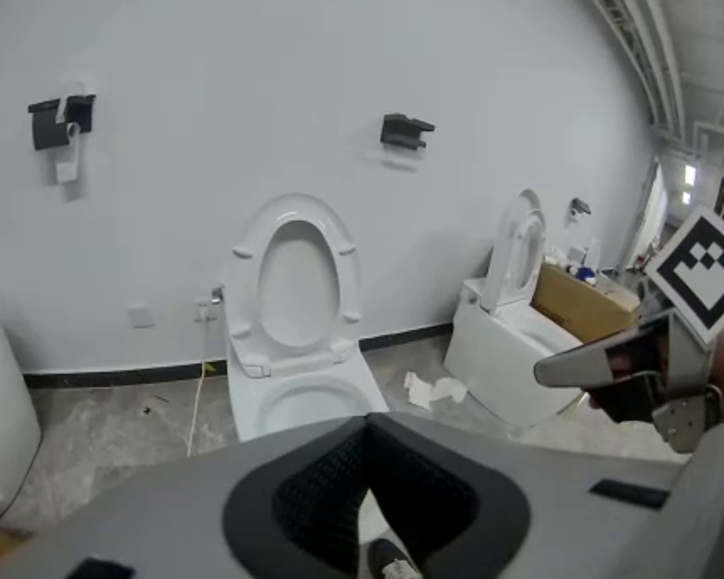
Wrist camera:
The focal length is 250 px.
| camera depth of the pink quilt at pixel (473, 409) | No pink quilt visible |
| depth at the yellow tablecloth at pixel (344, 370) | Not visible |
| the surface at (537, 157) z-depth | 1217mm |
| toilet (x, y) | (290, 357) |
